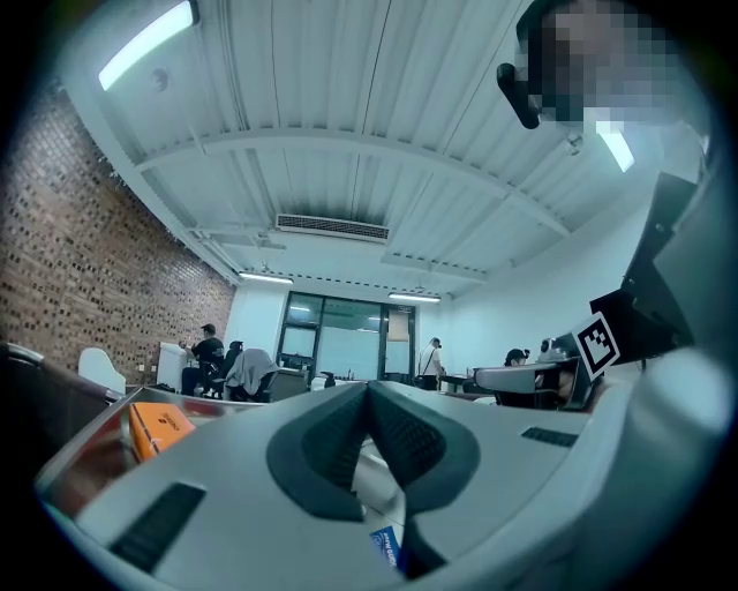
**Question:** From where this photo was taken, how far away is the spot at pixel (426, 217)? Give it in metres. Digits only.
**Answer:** 2.566

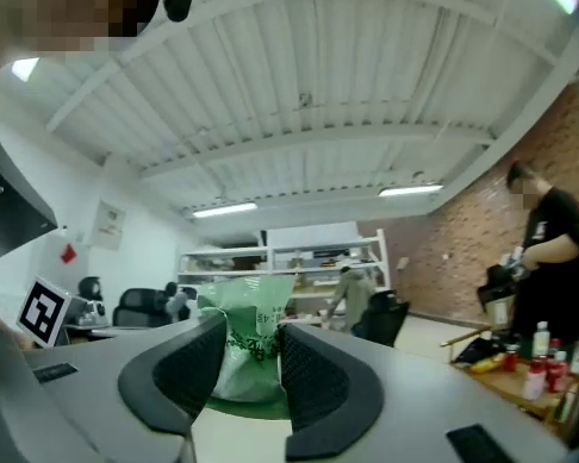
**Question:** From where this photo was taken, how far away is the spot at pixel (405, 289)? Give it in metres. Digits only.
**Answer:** 5.819

